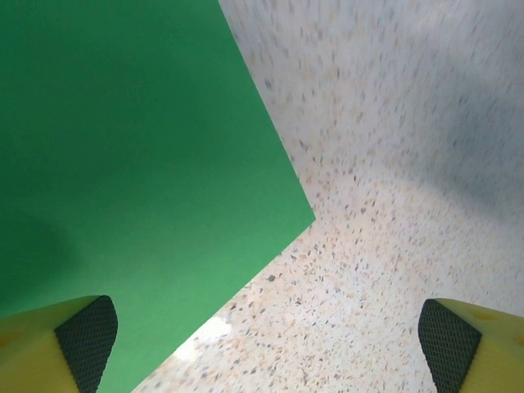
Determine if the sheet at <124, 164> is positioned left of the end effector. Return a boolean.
True
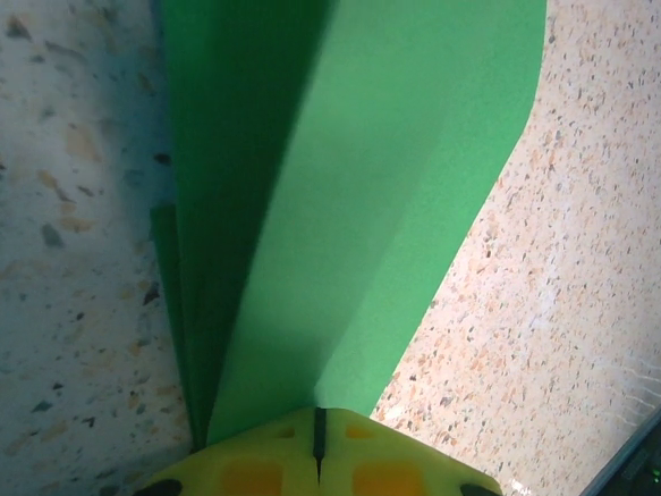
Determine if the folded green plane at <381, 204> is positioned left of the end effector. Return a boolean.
False
